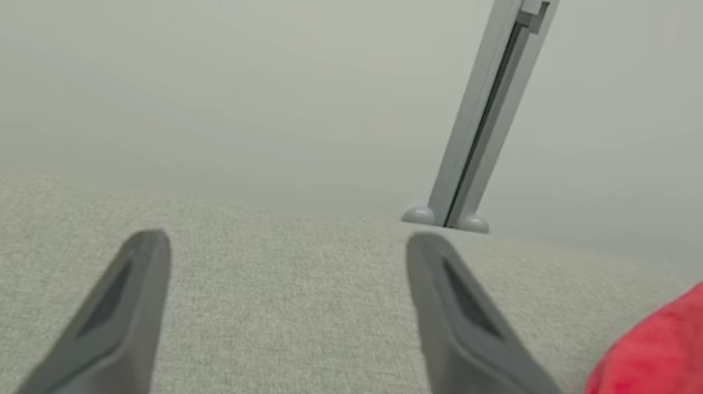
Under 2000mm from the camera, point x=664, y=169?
yep

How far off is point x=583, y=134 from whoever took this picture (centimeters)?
75.8cm

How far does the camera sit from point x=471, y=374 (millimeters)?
79mm

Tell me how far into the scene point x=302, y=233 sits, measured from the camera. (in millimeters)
410mm

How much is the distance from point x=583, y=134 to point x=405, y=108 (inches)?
8.5in

